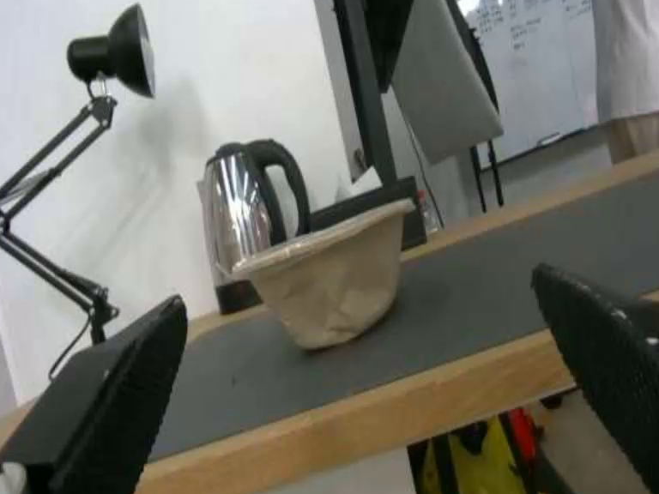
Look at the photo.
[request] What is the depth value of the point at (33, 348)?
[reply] ~94.0 centimeters.
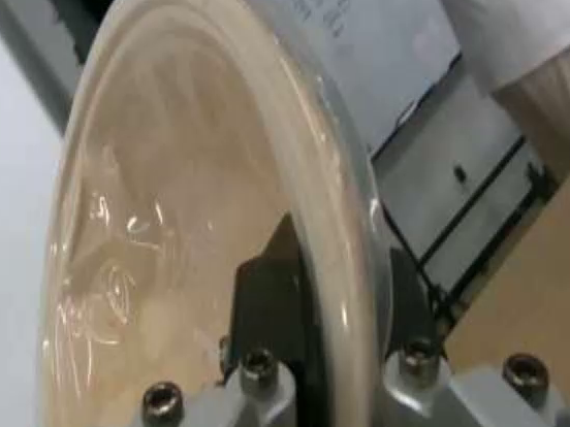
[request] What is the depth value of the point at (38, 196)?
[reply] ~58.8 centimeters.
